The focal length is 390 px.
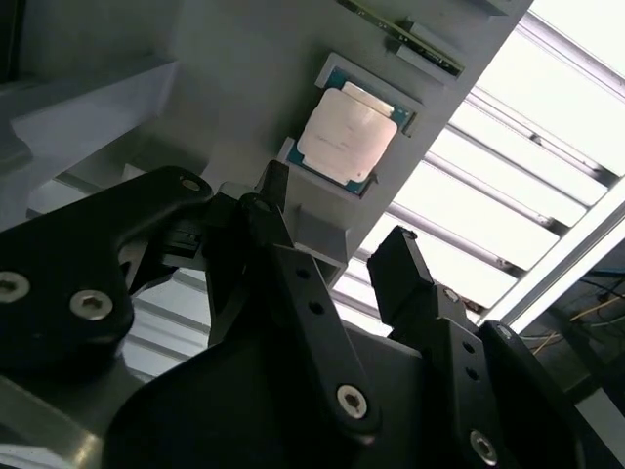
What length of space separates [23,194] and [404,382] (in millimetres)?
104

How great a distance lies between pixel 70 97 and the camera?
12.0cm

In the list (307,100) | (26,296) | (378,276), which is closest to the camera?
(26,296)

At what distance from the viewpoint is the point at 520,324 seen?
0.289 metres

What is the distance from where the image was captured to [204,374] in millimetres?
64

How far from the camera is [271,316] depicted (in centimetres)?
8.0

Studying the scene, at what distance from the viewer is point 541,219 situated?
248 mm

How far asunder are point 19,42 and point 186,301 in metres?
0.184

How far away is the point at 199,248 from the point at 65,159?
0.199ft

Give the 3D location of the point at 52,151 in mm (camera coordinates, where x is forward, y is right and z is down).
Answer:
(115, -78, -24)

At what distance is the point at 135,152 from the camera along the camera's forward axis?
0.741ft

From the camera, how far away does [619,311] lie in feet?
4.278

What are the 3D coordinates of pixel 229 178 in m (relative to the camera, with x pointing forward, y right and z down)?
(0.231, -0.048, -0.032)

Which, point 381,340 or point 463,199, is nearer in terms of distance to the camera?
point 381,340

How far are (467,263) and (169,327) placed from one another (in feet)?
0.750

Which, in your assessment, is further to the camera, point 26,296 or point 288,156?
point 288,156

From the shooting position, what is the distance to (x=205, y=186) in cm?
10.9

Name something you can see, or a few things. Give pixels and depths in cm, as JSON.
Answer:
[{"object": "small flat square cpu", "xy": [350, 134], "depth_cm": 20.1}]
